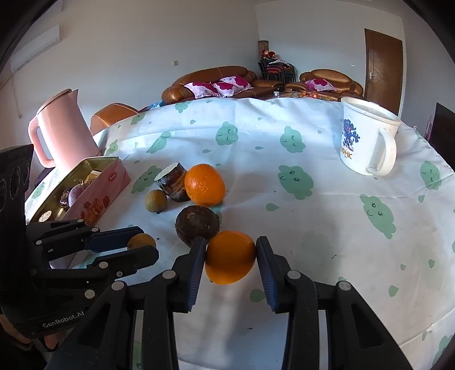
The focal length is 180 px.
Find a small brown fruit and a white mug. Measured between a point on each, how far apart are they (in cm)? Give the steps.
Small brown fruit: at (155, 199), depth ≈ 18.6 cm
White mug: at (368, 145), depth ≈ 16.9 cm
Gap across the image ≈ 27.6 cm
Depth gap = 18.6 − 16.9 = 1.7 cm
Straight-line distance = √(gap across the image² + depth gap²) = √(27.6² + 1.7²) = 27.7 cm
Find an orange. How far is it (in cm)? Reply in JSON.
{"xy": [231, 251], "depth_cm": 10.8}
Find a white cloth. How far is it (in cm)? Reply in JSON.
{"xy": [326, 235], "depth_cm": 14.5}
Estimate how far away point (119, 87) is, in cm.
171.4
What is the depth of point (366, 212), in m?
0.155
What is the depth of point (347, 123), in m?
0.185
